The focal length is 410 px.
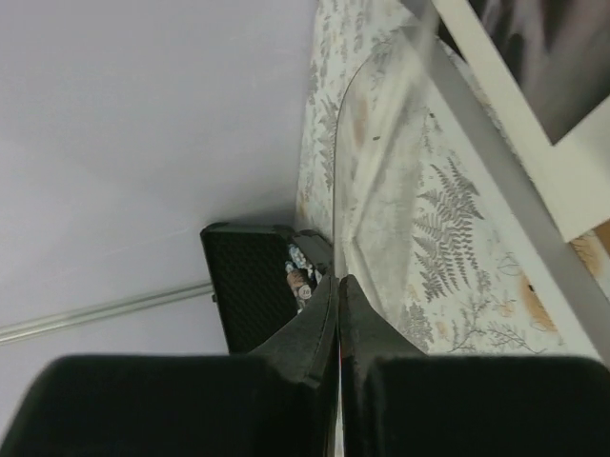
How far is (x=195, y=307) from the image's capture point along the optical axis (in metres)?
1.052

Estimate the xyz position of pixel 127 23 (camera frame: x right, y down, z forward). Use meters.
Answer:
(-0.211, -0.246, 0.513)

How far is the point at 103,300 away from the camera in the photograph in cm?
101.2

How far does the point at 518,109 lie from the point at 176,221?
0.721m

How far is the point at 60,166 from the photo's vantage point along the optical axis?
65.7 cm

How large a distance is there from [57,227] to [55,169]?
0.145m

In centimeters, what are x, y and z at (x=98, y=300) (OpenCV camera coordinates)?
(-48.0, 16.9, 100.5)

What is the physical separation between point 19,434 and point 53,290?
3.373 ft

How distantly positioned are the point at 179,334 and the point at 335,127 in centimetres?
68.5

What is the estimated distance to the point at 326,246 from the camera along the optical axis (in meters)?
0.704

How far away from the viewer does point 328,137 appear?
24.09 inches

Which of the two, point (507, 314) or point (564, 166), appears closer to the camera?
point (564, 166)

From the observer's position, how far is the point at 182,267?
3.272 feet

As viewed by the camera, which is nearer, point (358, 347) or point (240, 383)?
point (240, 383)

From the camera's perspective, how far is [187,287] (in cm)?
107.1

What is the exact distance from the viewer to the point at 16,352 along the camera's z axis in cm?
97.8

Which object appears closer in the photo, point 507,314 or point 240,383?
point 240,383
